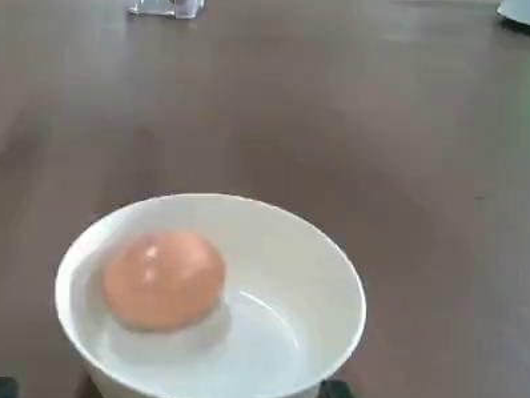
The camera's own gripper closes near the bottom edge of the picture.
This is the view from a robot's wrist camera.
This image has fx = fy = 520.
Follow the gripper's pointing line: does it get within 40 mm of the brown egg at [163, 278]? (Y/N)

Y

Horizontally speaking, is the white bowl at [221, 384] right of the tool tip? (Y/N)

Y

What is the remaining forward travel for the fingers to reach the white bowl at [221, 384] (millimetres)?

53 mm

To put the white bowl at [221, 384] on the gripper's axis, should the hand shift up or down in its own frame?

down

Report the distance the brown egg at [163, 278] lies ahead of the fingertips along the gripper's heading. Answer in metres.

0.066 m

